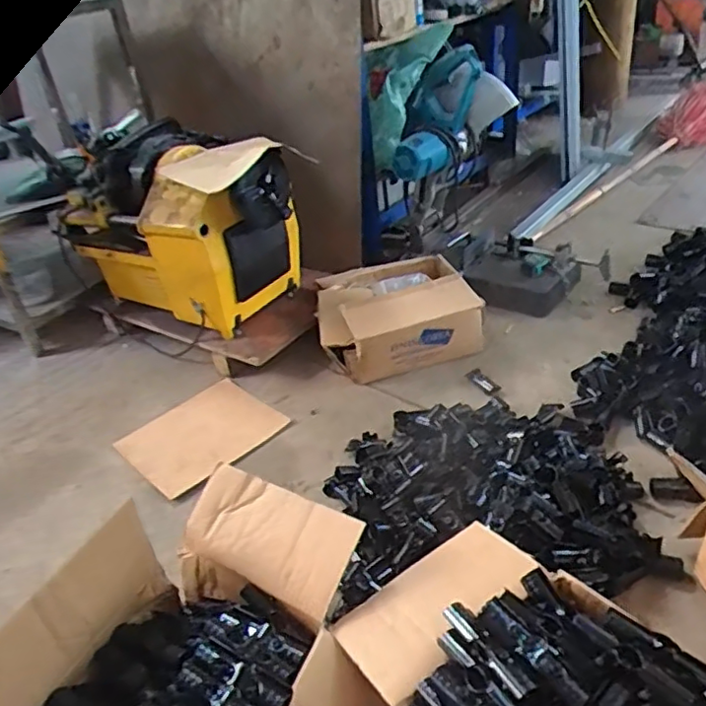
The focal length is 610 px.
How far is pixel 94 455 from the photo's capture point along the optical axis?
4.290 feet

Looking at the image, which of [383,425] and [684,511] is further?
[383,425]

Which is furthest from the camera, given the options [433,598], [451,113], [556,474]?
[451,113]

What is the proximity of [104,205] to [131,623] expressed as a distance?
41.16 inches

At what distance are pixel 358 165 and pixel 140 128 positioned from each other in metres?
0.588

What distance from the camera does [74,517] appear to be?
114.8cm

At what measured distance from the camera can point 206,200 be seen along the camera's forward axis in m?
1.339

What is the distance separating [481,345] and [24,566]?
103.8 cm

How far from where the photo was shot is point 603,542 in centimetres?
91.1

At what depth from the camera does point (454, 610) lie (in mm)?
713

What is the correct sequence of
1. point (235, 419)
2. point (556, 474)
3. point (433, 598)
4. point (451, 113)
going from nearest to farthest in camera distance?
point (433, 598), point (556, 474), point (235, 419), point (451, 113)

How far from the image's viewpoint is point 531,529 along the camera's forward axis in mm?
913

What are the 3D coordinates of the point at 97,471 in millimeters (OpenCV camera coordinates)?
(-526, 244, 1262)

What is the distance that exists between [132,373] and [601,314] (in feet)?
4.007

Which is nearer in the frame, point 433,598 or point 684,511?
point 433,598

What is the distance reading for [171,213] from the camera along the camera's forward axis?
140.9 centimetres

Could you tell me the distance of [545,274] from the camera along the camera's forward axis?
1.604 m

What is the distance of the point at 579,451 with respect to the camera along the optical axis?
42.51 inches

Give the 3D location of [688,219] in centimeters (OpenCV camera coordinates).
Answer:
(109.6, -43.6, 200.3)

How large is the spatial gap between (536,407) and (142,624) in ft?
2.717

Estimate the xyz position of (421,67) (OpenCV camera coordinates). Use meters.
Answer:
(0.204, -0.851, 1.829)

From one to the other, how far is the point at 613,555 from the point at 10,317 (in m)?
1.667

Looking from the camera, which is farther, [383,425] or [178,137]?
[178,137]
